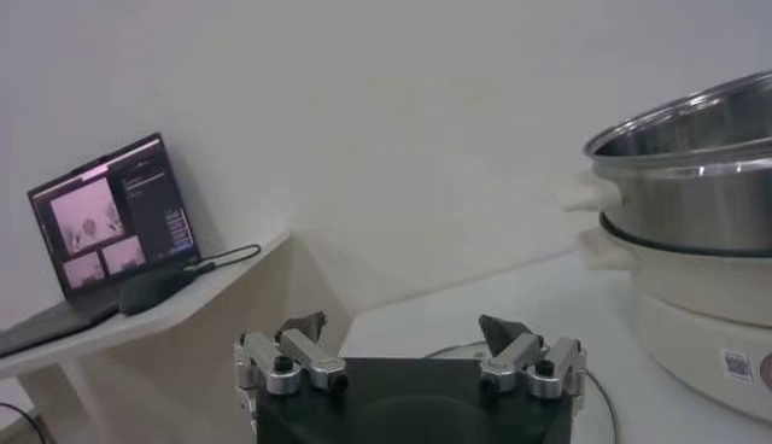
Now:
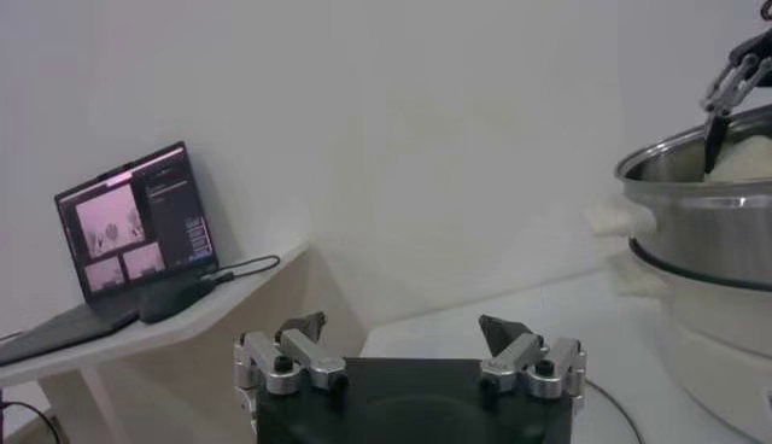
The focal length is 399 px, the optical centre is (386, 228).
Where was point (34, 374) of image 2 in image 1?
[13, 371]
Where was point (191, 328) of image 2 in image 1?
[171, 318]
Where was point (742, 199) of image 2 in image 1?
[701, 168]
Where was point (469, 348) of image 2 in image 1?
[453, 333]
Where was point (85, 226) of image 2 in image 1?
[61, 222]
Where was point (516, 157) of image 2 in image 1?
[494, 140]
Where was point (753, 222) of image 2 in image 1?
[712, 190]
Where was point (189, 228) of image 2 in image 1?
[170, 220]
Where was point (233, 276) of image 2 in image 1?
[214, 267]
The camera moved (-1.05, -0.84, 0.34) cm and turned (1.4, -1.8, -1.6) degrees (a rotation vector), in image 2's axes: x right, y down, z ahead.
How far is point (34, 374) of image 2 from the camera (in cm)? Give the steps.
Same point in image 1: (13, 371)
Lens distortion: small
Without the rotation = (13, 371) rotated by (-1.4, 1.8, 1.6) degrees = (29, 368)
Disparity in y = 368 − 374 = -6 px, too small to triangulate
Depth by eye ≈ 52.4 cm
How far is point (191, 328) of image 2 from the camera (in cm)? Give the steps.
Same point in image 1: (171, 318)
Lens distortion: small
Without the rotation = (171, 318) rotated by (-1.4, 1.8, 1.6) degrees = (183, 321)
Disparity in x = 183 − 191 = -8 px, too small to triangulate
Depth by eye ≈ 46.0 cm
